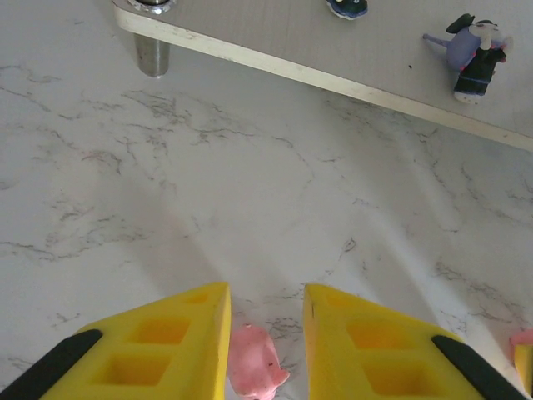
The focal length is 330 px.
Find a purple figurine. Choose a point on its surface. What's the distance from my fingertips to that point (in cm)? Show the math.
Where the fingertips would meet: pixel (268, 300), depth ≈ 9.5 cm
Purple figurine: pixel (478, 46), depth ≈ 21.5 cm
Forward = object depth - fingertip depth = 21.5 - 9.5 = 12.0 cm
Right of the fingertips ≈ 14.1 cm
Down from the fingertips ≈ -13.1 cm
Total distance = √(forward² + right² + down²) = √(12.0² + 14.1² + (-13.1)²) = 22.7 cm
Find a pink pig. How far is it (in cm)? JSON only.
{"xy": [256, 375], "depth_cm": 18.6}
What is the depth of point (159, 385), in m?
0.05
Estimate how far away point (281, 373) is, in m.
0.19
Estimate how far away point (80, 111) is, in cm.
22.3
